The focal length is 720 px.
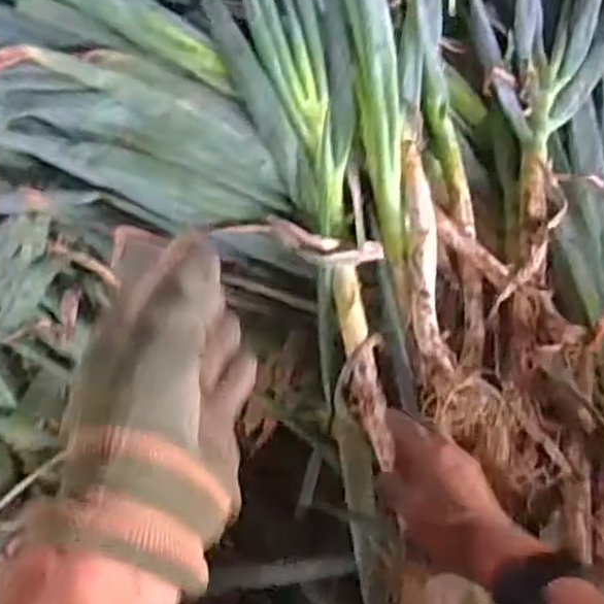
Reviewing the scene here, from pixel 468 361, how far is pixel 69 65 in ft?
1.534

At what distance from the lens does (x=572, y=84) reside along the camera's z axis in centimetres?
84.5

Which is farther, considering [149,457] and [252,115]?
[252,115]

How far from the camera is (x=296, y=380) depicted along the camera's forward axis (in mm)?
713

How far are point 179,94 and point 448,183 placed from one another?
0.939 ft

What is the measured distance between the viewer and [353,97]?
28.08 inches

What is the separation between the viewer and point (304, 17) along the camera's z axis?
73.2cm

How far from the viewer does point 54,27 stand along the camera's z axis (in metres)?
0.743

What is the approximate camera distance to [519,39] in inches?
34.94

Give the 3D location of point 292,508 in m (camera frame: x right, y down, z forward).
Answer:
(-0.008, 0.203, 0.707)

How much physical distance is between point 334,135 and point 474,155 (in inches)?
6.95

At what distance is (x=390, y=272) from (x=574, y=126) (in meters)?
0.311

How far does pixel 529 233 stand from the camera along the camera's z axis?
70.9cm

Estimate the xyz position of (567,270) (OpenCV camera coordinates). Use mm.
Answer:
(258, -31, 692)

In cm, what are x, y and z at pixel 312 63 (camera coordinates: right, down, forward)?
(1.2, -23.7, 71.7)

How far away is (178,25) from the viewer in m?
0.717

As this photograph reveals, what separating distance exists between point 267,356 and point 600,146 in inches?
17.12

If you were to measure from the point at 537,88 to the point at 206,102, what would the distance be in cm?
39.0

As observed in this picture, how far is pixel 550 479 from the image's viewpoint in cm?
62.6
